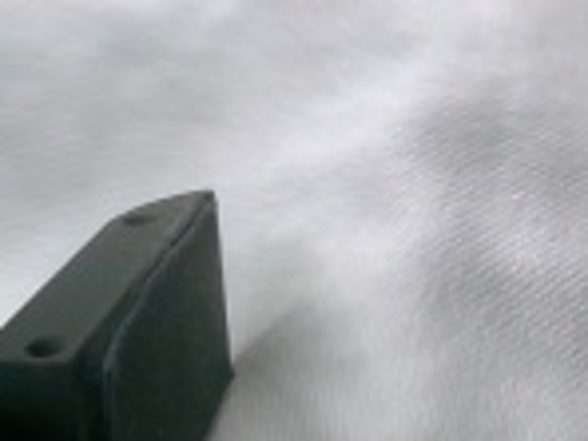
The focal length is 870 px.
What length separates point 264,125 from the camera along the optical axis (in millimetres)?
188

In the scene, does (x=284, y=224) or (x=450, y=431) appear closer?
(x=450, y=431)

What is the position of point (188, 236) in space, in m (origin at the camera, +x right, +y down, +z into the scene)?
(-0.012, 0.002, 0.111)

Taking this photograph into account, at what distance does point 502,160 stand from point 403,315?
3.7cm

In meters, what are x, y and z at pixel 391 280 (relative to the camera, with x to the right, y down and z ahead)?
(0.019, 0.011, 0.162)

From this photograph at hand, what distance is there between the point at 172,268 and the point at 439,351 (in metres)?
0.067

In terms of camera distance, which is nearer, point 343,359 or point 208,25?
point 343,359

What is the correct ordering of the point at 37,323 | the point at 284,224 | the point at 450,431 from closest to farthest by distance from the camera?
the point at 37,323, the point at 450,431, the point at 284,224

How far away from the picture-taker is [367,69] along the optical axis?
7.22 inches

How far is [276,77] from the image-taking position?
0.627 feet

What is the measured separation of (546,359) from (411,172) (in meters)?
0.046

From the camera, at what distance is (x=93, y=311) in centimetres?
8.6

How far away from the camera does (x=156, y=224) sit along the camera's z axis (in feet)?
0.373

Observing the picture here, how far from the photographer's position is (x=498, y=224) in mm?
162

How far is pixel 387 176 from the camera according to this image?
0.563 feet

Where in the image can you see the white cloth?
[478,343]

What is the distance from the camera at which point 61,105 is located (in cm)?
20.8

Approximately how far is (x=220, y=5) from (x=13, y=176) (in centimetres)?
6.0
